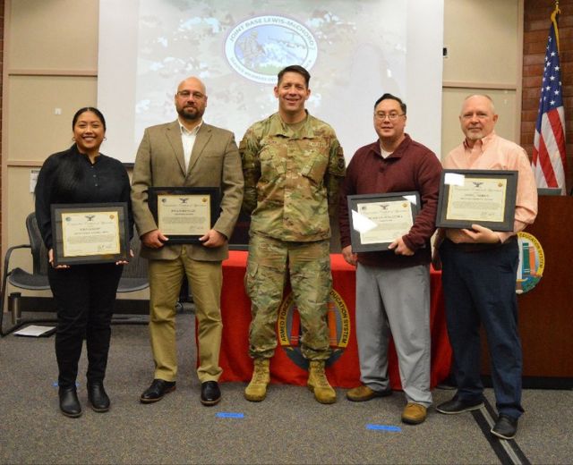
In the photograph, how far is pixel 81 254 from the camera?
236 centimetres

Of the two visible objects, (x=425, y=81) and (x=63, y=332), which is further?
(x=425, y=81)

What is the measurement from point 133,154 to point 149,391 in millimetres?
2596

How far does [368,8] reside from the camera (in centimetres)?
464

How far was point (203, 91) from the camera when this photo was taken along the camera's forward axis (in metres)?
2.70

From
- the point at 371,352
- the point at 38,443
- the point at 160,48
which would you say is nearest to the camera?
the point at 38,443

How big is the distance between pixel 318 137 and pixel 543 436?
1.73 m

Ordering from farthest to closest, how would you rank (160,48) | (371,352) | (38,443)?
(160,48) → (371,352) → (38,443)

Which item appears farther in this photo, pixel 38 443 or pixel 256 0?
pixel 256 0

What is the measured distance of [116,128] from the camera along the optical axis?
466cm

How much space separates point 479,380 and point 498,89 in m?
3.11

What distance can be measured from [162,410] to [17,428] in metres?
0.63

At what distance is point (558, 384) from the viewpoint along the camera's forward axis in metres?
2.96

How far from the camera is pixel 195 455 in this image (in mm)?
2098

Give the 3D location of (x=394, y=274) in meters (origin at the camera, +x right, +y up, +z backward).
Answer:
(0.52, -0.20, -2.55)

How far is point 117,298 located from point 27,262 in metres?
0.91

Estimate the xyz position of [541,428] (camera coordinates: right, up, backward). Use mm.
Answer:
(1160, -895, -2426)

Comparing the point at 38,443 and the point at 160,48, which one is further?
the point at 160,48

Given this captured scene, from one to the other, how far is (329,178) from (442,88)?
2418mm

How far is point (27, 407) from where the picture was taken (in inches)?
102

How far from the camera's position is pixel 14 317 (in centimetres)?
436

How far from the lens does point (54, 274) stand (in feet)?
7.93

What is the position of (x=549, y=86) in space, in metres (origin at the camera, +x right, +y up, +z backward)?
(2.23, 1.24, -4.52)
